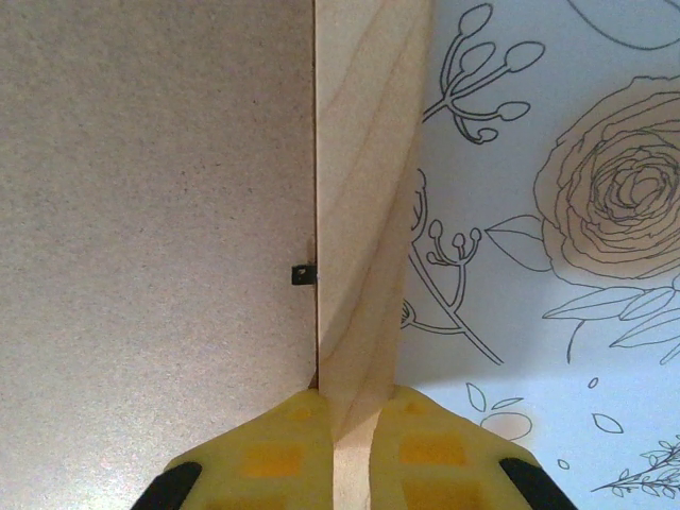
The straight-line distance between the moulding at (367, 213) and the point at (387, 176) is 0.8 centimeters.
The moulding at (367, 213) has a depth from the camera of 7.8 centimeters.
The range from the camera to the point at (487, 22) is 6.5 centimeters.
From where the picture was taken, the point at (218, 181) is about 8.2 centimeters away.
Looking through the camera, the point at (387, 176) is about 7.6 centimeters away.
The Euclidean distance from the point at (218, 181) to the point at (540, 98) measures 6.0 centimeters.
Taking depth into account, the point at (639, 131) and the point at (651, 132) are 0.2 centimeters apart.
Looking through the camera, the point at (651, 132) is about 7.0 centimeters away.
